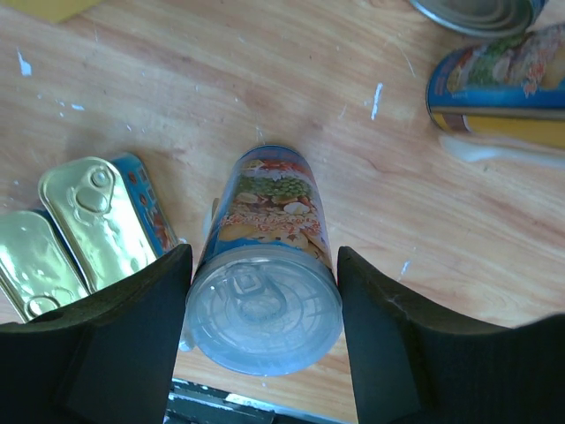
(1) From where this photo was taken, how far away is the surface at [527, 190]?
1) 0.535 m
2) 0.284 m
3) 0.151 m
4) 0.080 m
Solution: 2
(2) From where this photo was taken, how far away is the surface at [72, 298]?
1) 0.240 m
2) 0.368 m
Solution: 1
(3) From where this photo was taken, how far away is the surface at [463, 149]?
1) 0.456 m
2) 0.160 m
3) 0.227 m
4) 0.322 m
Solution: 3
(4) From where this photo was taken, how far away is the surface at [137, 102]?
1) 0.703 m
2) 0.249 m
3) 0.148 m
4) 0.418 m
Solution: 2
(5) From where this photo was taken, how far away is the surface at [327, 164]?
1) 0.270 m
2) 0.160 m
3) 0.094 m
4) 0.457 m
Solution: 1
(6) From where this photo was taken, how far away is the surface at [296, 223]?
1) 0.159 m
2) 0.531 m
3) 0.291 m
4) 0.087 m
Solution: 1
